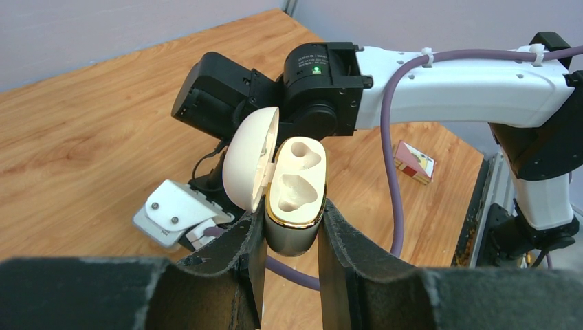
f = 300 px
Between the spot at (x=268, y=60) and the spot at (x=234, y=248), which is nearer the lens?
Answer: The spot at (x=234, y=248).
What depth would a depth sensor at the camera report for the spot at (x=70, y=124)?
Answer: 44.1 cm.
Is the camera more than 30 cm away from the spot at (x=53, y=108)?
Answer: Yep.
